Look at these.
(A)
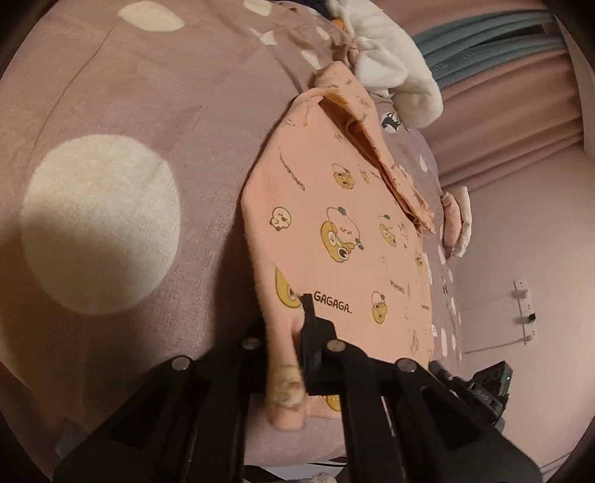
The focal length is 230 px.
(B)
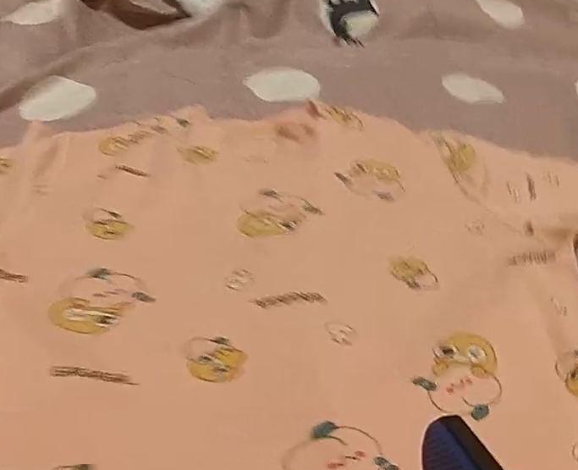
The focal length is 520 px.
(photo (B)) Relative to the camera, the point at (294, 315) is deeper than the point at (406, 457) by 4.9 cm.
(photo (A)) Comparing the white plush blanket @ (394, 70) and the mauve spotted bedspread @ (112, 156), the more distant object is the white plush blanket.
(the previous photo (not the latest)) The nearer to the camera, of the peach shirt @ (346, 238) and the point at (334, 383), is the point at (334, 383).
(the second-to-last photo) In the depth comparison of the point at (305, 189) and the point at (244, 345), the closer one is the point at (244, 345).
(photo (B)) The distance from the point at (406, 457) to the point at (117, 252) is 16.5 cm.
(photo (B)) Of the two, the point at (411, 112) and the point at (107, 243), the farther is the point at (411, 112).
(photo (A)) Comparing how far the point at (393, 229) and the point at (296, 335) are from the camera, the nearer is the point at (296, 335).
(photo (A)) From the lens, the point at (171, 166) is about 7.6 cm away.
